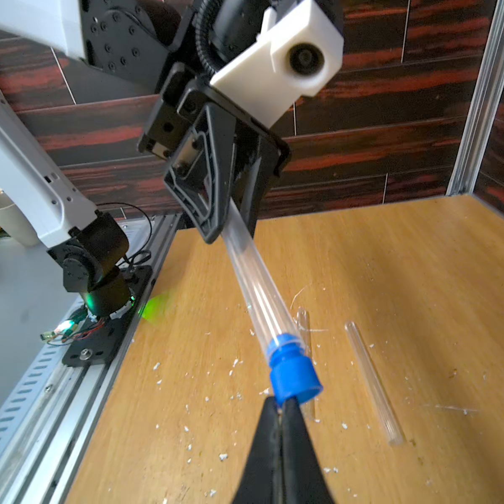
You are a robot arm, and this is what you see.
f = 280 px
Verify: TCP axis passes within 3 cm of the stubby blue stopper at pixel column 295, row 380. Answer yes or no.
yes
